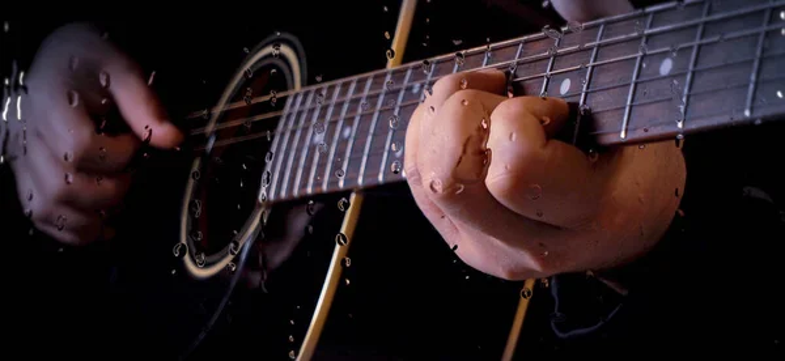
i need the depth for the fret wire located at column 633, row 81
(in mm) 416mm
